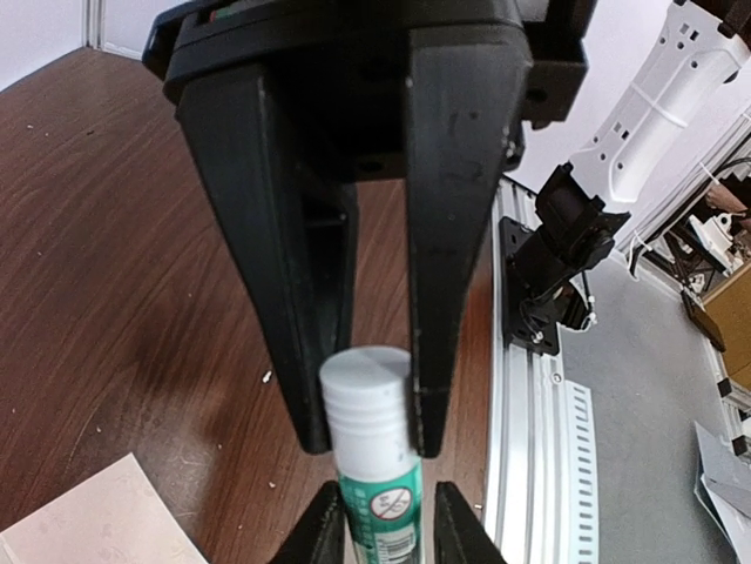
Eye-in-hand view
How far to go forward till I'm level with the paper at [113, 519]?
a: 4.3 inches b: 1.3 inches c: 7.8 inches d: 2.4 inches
b

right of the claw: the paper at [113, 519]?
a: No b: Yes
a

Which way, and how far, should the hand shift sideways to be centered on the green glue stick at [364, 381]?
left by 0.2 inches

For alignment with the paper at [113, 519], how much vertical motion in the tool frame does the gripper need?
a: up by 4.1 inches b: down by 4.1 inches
b

